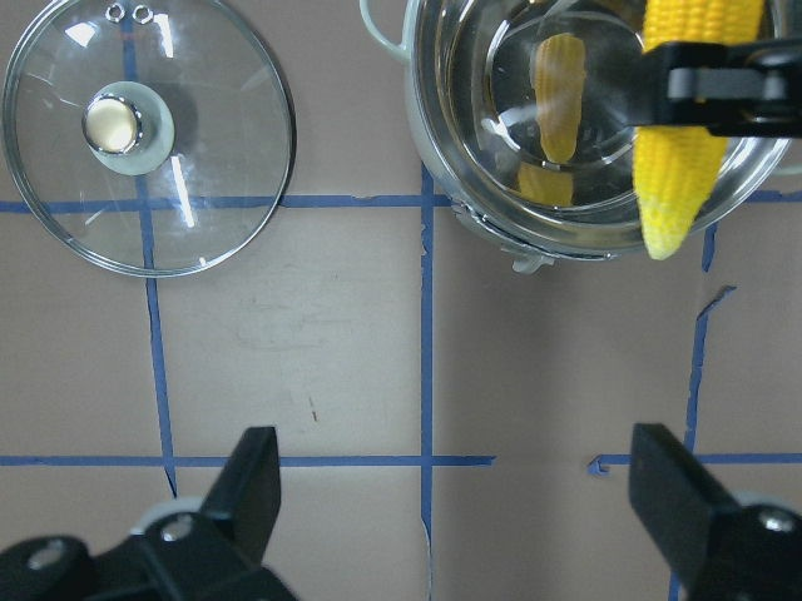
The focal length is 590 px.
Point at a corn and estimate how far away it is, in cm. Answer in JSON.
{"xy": [558, 69], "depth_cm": 43.4}
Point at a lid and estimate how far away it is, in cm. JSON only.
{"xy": [148, 130], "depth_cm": 43.6}
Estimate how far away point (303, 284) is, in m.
0.51
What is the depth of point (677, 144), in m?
0.28
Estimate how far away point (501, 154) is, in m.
0.44
